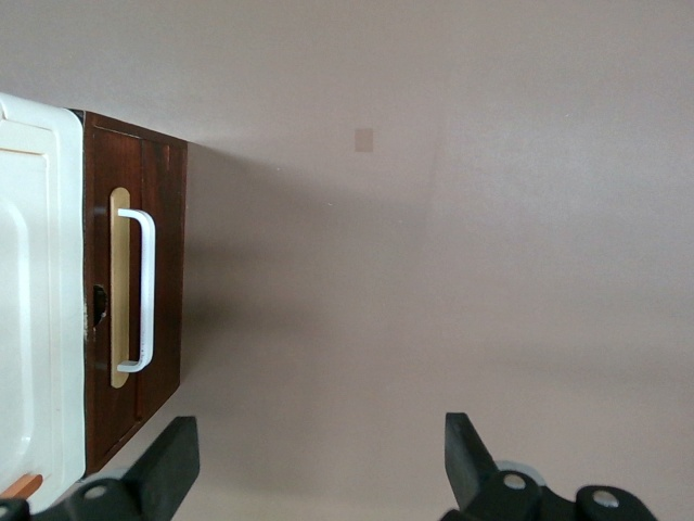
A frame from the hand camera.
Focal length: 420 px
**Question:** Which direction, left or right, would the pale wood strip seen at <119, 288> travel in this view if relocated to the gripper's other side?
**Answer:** right

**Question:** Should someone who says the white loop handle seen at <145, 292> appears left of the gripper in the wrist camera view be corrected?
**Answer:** no

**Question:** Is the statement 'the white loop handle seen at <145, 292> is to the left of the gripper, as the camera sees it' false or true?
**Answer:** true

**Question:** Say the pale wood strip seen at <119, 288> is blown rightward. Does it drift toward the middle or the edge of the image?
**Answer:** the middle

